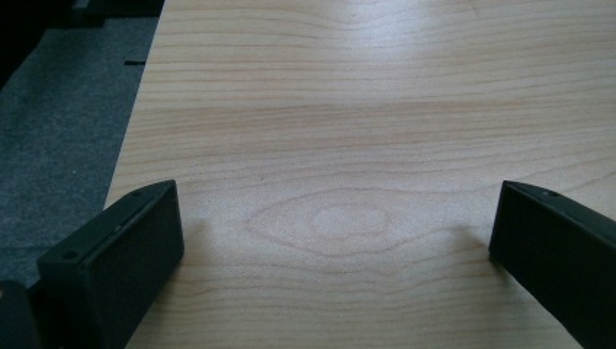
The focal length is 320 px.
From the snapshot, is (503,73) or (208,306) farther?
(503,73)

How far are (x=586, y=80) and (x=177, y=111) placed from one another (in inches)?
6.46

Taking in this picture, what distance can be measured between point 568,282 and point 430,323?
3.5 cm

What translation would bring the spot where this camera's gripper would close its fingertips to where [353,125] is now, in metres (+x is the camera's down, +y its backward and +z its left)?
(-0.026, -0.004, -0.007)

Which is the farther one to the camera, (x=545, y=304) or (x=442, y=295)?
(x=442, y=295)

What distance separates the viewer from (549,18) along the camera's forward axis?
0.145 meters

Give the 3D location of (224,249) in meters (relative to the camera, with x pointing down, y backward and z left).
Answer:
(0.023, -0.096, 0.026)

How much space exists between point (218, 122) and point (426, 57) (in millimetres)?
91

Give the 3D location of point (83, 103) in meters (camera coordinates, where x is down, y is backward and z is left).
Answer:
(-0.219, -0.967, 0.694)

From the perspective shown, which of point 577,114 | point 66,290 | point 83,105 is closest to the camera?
point 66,290

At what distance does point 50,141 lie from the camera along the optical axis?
90.5 centimetres

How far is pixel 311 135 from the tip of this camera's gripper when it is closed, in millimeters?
23

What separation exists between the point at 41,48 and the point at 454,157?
1446 millimetres

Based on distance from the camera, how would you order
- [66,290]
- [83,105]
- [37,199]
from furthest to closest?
[83,105]
[37,199]
[66,290]

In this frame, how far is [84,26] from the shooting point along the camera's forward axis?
3.731 feet

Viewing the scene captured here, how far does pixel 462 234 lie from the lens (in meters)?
0.098

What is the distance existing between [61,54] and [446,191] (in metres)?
1.377

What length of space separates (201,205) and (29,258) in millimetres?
929

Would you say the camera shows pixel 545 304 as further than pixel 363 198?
No

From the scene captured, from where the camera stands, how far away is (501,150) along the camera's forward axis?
11.2 centimetres

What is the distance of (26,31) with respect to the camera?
41.76 inches

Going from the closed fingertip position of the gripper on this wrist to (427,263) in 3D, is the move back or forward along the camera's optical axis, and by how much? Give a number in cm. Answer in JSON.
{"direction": "back", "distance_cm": 2.0}

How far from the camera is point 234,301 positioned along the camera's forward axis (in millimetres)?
90

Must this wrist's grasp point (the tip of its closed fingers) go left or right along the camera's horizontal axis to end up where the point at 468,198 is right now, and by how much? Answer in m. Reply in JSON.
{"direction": "right", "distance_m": 0.043}

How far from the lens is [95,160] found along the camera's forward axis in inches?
34.33

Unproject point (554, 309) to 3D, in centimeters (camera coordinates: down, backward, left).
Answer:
(2.9, -6.7, -5.3)

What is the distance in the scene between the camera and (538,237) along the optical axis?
7.1 cm
